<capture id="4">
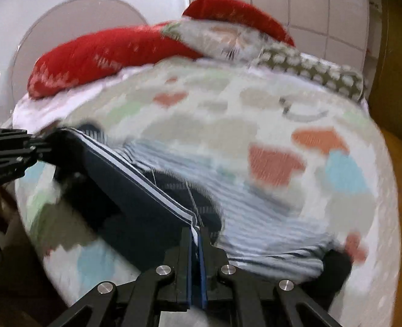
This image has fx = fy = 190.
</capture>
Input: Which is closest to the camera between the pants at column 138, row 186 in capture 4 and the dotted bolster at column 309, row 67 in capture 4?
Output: The pants.
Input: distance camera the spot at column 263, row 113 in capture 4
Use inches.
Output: About 14.0 in.
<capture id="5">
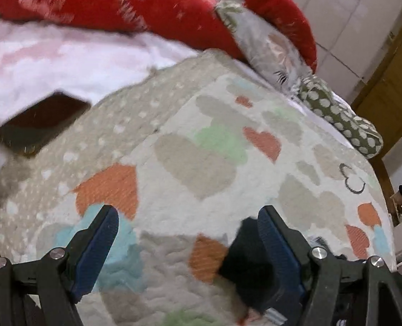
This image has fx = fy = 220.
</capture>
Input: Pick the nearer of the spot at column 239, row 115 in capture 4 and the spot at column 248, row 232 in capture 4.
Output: The spot at column 248, row 232 in capture 4.
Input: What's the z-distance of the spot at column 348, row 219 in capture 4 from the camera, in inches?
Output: About 6.8 in.
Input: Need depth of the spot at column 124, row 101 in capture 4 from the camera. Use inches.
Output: About 17.8 in.
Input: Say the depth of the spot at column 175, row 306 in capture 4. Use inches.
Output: About 2.2 in.
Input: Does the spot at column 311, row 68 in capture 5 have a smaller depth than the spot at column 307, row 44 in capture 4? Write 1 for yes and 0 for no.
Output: 1
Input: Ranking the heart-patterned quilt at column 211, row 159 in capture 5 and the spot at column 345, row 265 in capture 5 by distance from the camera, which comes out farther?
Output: The heart-patterned quilt at column 211, row 159 in capture 5.
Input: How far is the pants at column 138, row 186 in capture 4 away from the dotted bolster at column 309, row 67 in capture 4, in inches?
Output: About 25.9 in.
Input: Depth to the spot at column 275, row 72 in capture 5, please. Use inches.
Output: About 26.5 in.
